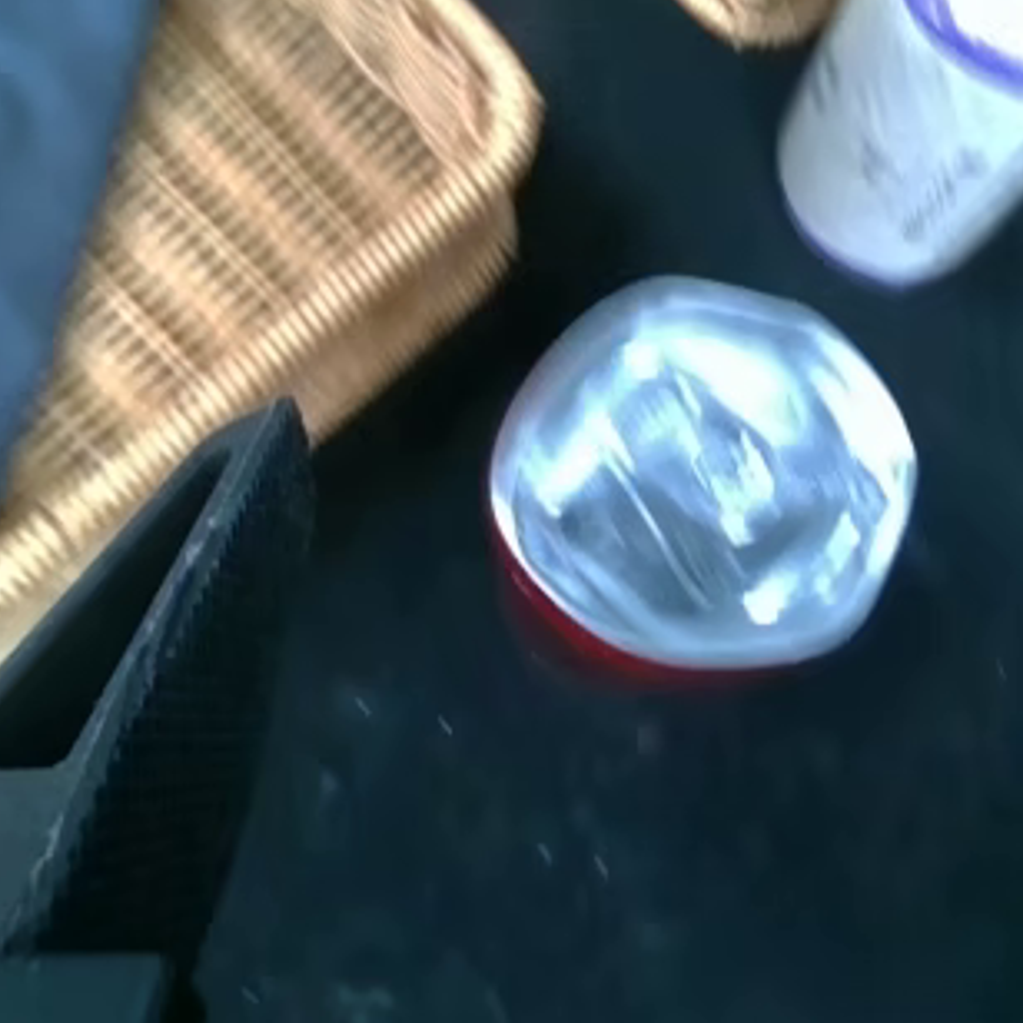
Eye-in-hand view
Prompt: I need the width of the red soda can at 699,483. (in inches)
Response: 2.2

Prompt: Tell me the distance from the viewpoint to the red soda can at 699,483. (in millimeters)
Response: 143

